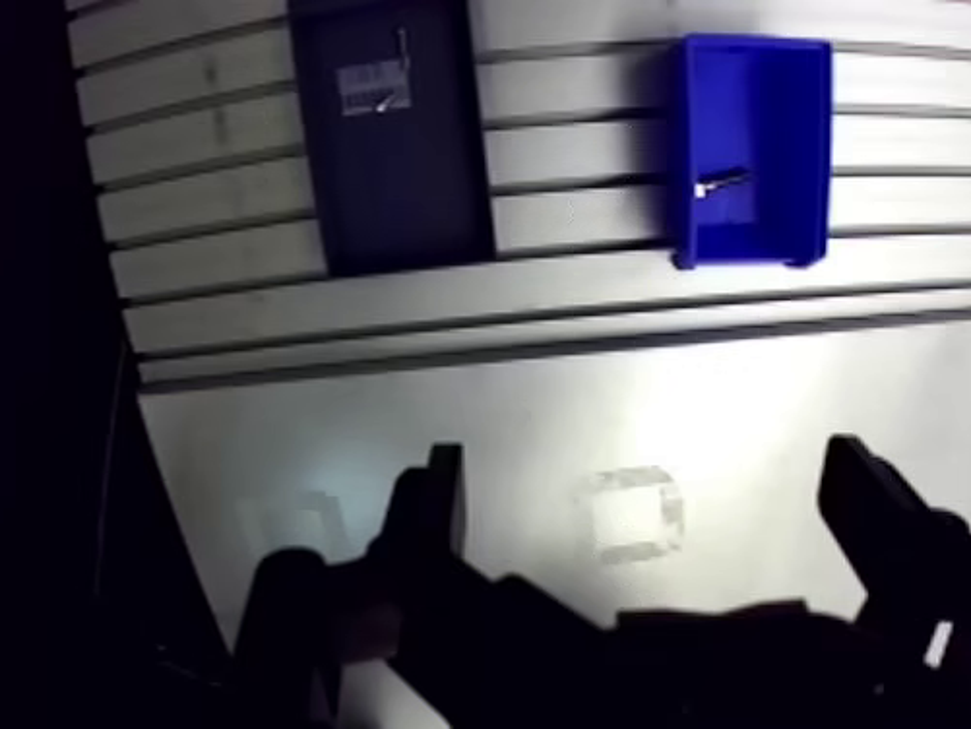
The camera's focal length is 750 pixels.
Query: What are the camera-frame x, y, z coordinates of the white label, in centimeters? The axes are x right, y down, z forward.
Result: [-10.3, -20.6, 50.1]
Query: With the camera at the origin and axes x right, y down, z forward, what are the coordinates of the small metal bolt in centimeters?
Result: [15.6, -14.1, 52.8]
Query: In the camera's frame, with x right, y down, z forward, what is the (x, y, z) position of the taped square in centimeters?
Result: [10.2, 12.5, 63.3]
